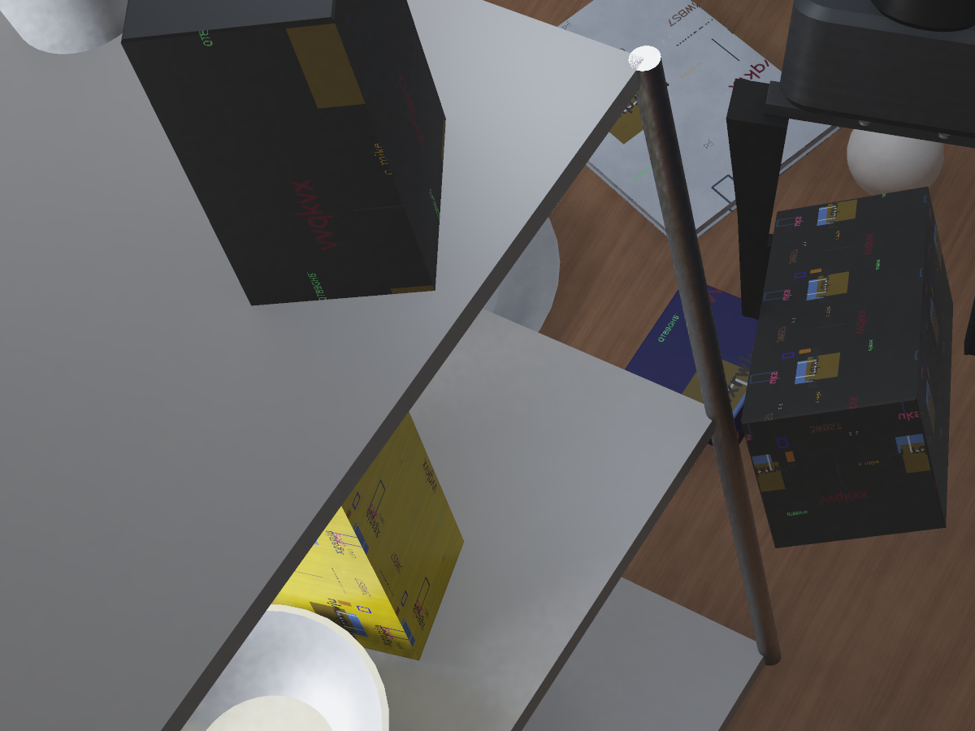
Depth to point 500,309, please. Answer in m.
Approx. 1.36 m
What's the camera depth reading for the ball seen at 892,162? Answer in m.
Approx. 1.32 m
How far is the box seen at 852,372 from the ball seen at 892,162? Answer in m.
Approx. 0.37 m
